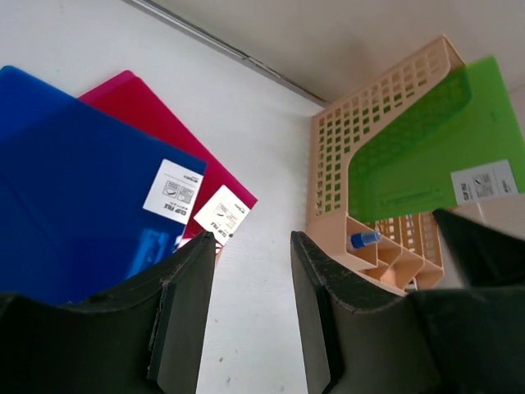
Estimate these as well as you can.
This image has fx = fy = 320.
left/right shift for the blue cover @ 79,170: 193 millimeters left
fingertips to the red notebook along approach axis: 191 millimeters
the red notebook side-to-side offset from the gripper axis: 49 millimeters left
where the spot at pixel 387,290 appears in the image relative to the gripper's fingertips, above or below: below
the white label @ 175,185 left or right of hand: left
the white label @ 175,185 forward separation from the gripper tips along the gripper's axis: 178 millimeters
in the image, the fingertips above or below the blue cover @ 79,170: below
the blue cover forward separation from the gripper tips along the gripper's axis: 161 millimeters
